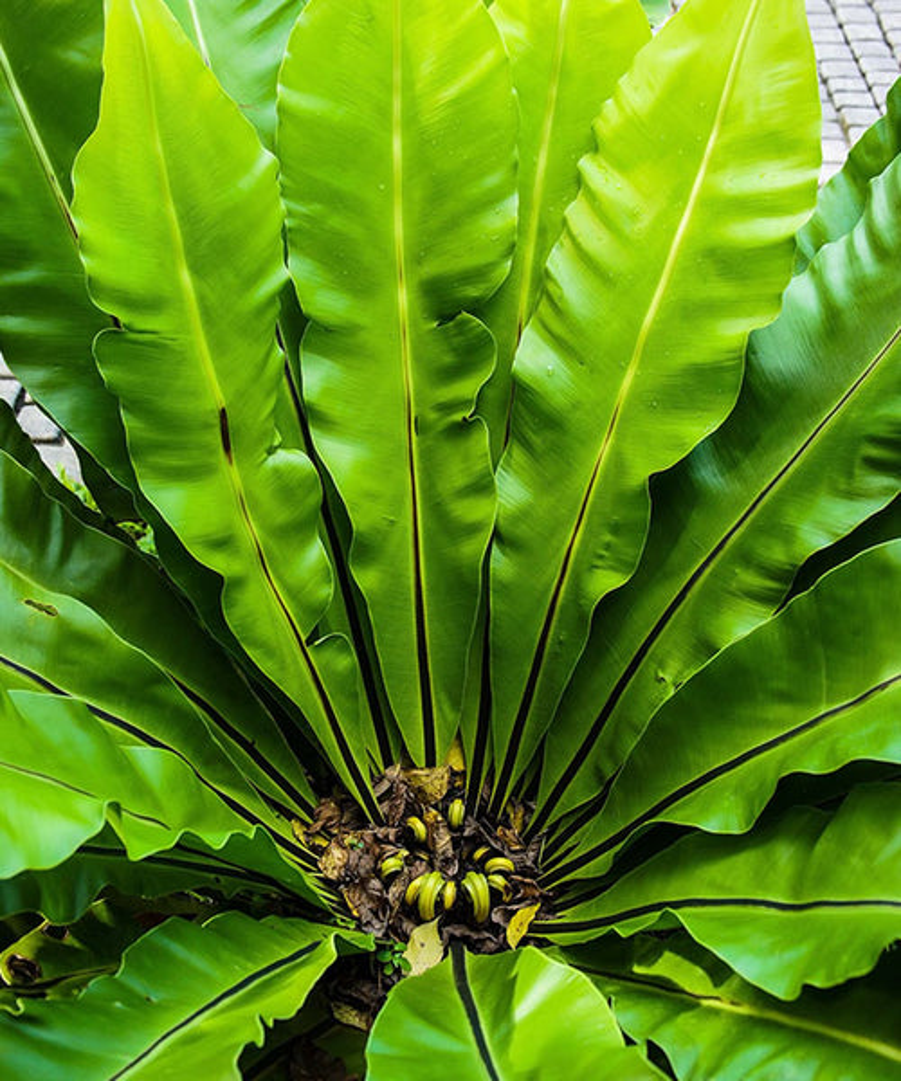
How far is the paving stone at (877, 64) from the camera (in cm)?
308.0
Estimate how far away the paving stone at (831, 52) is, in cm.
313.9
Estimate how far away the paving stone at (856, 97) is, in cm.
293.9
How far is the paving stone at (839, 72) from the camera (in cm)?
306.2
